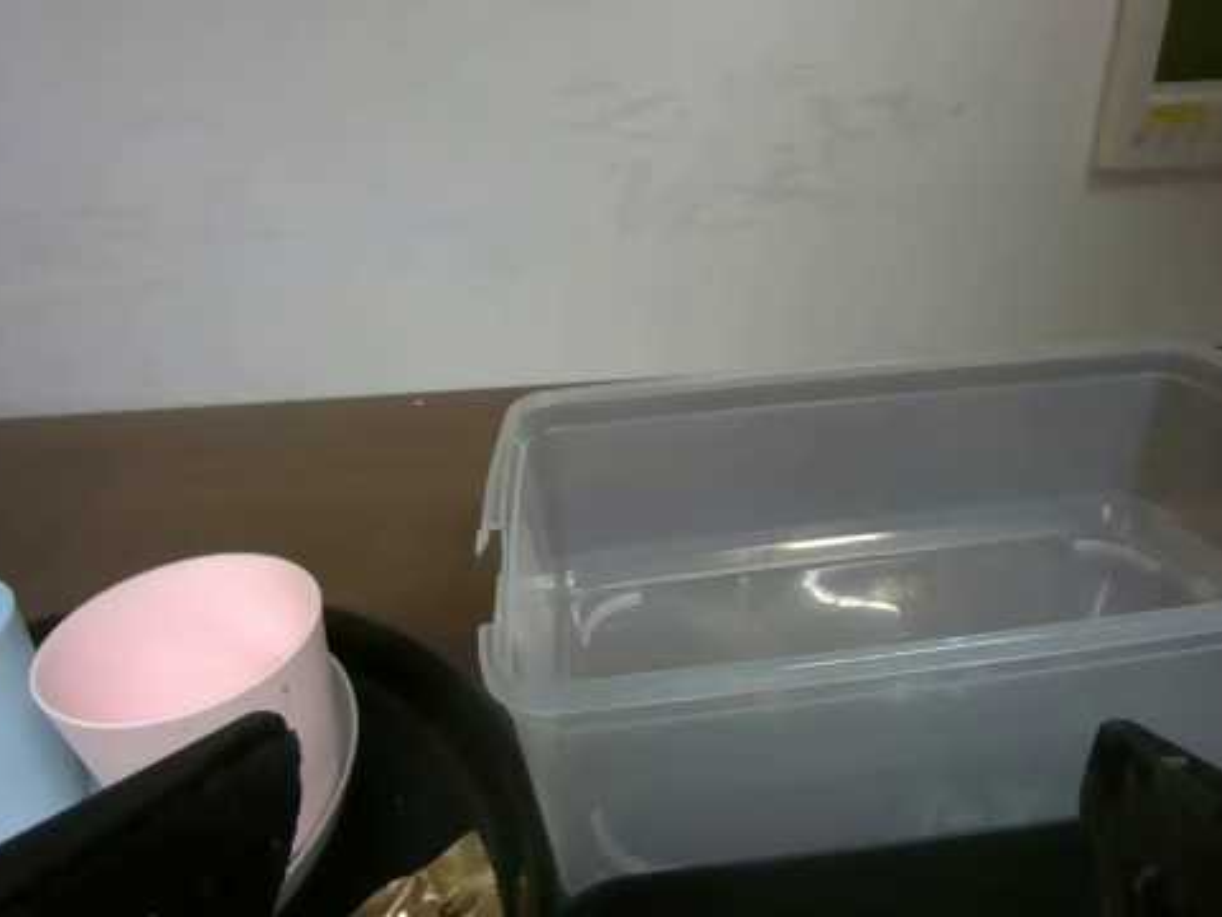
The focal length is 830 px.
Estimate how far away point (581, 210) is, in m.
0.575
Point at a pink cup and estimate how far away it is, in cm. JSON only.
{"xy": [192, 648], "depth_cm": 26.7}
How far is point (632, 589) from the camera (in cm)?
39.2
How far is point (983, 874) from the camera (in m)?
0.236
